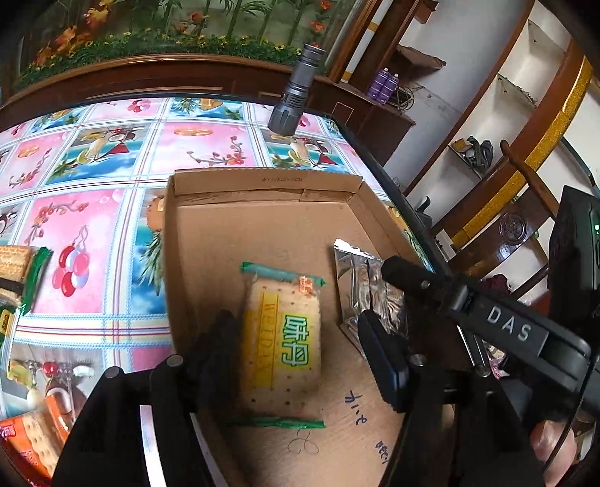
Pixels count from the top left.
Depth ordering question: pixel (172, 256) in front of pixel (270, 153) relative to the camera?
Yes

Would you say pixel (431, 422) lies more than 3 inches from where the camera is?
No

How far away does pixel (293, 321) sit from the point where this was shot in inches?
5.4 inches

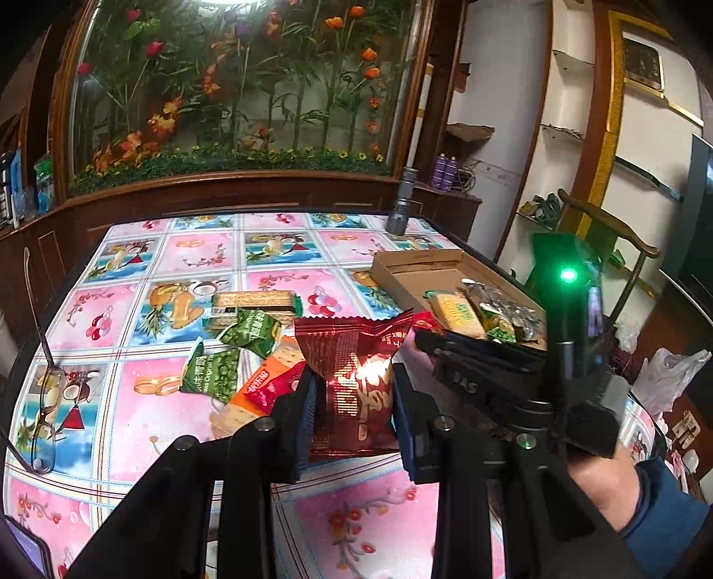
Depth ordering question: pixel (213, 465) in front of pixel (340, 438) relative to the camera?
Yes

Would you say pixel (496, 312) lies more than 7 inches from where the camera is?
Yes

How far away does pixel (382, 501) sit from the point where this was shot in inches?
6.1 inches

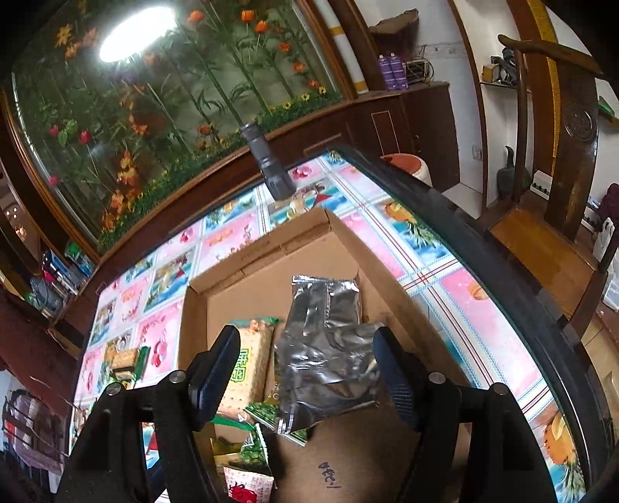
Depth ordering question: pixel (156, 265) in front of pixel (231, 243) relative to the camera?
No

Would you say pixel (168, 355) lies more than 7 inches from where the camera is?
Yes

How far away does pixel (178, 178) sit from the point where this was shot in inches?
42.6 inches

